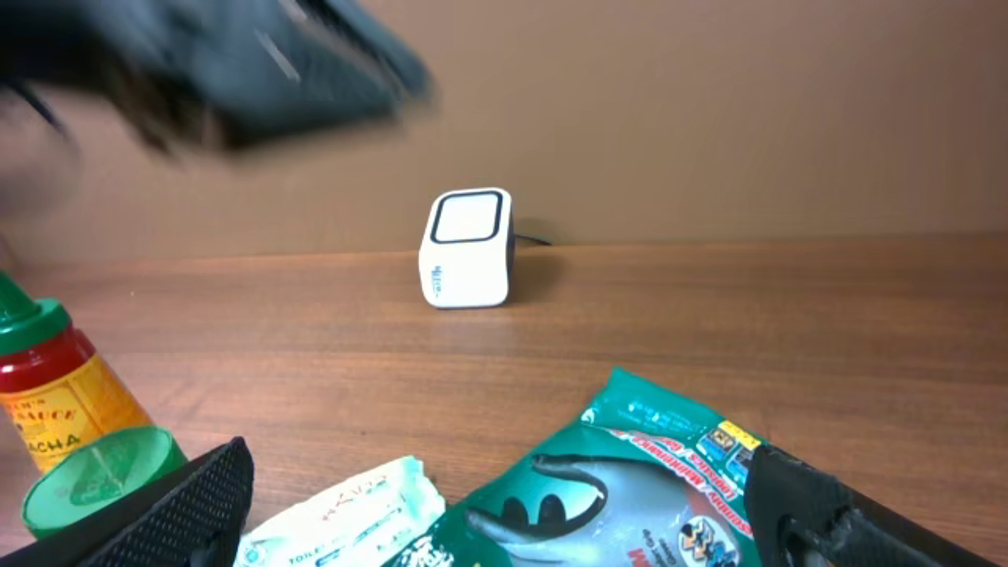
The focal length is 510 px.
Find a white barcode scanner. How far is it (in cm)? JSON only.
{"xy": [466, 249], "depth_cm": 50.2}
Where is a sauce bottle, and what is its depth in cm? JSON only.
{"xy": [68, 402], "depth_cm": 27.1}
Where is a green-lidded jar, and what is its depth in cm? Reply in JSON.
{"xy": [134, 455], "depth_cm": 25.9}
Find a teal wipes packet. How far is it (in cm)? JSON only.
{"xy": [621, 496], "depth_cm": 26.4}
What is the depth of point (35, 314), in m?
0.269
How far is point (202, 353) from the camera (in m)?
0.512
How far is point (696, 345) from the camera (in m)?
0.415
